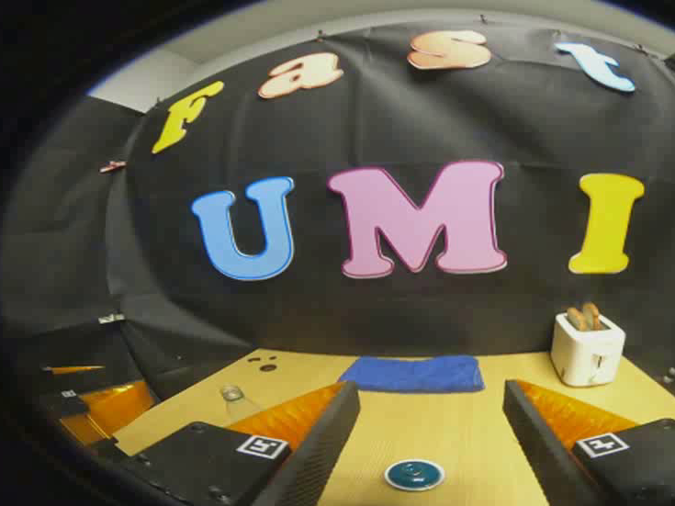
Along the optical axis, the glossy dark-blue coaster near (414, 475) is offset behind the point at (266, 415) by 20.7 centimeters.
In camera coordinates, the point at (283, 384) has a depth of 72.0 centimeters.
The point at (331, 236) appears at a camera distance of 73.5 centimeters.
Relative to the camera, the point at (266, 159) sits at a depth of 75.9 centimeters.
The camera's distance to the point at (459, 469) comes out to 31.5 centimeters.
